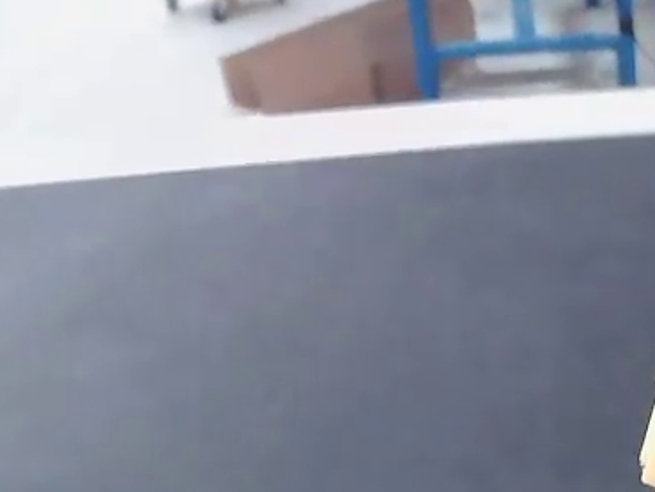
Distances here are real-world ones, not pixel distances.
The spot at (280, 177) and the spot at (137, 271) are 0.20 m apart.
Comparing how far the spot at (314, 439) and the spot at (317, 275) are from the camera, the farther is the spot at (317, 275).
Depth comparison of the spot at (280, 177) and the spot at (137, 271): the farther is the spot at (280, 177).
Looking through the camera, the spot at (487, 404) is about 0.59 m away.
